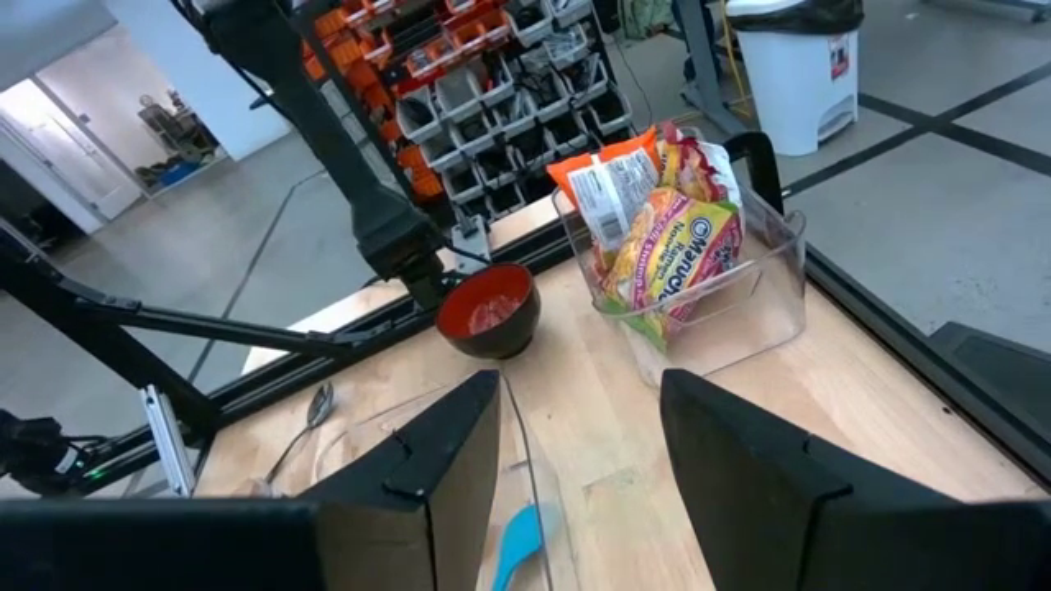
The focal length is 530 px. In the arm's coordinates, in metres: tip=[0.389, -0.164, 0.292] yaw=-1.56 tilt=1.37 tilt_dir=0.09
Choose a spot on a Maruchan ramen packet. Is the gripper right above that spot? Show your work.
Maruchan ramen packet: at (680, 247)
Going straight down, the gripper lands: below the image
Gap right in the image: about 0.059 m
Gap up in the image: about 0.337 m
Image right, in the arm's axes = (cos(yaw), sin(yaw)) = (cos(-1.56), sin(-1.56)) = (0.011, -1.000)
Image up, in the arm's axes = (-sin(yaw), cos(yaw)) = (1.000, 0.011)
Move = gap right * image right + gap up * image up = 0.059 * (0.011, -1.000) + 0.337 * (1.000, 0.011) = (0.338, -0.055) m
Target = tip + move = (0.389, -0.164) + (0.338, -0.055) = (0.727, -0.219) m
Distance to move = sqrt(0.338^2 + (-0.055)^2) = 0.342 m
Lined up (within 0.02 m)? 0.342 >= 0.02, so no
